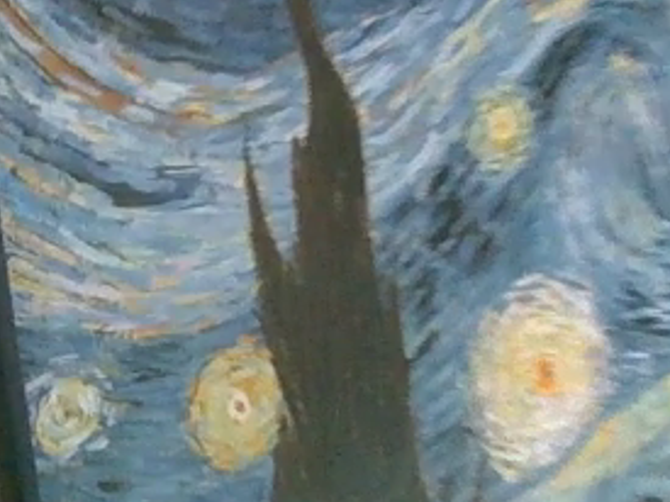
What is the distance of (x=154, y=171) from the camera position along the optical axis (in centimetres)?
7.9

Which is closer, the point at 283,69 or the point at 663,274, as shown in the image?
the point at 283,69

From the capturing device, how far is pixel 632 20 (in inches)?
4.48

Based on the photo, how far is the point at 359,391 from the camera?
95 mm

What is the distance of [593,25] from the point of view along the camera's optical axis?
4.32 inches

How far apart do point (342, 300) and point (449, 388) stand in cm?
1.8

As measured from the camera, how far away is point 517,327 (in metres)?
0.11

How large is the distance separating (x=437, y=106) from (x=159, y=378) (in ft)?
0.13

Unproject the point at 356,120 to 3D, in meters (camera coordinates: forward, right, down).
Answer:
(0.091, 0.002, -0.012)

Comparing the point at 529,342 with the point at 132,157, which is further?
the point at 529,342

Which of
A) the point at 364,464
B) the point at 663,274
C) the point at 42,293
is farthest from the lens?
the point at 663,274

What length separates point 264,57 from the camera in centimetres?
8.4

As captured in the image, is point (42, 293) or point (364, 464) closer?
point (42, 293)

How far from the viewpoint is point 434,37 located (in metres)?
0.10

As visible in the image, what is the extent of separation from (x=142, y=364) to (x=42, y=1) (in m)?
0.03

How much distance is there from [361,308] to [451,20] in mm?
31

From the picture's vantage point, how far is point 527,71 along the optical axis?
0.341 ft

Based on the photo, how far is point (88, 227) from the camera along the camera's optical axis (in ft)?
0.25

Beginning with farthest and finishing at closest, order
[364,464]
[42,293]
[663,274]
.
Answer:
[663,274]
[364,464]
[42,293]

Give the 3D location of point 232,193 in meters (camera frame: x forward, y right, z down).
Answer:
(0.084, -0.009, -0.005)

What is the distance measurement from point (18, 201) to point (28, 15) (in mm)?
14

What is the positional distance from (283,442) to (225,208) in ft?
0.08

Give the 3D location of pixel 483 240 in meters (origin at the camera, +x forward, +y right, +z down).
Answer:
(0.103, 0.016, -0.001)
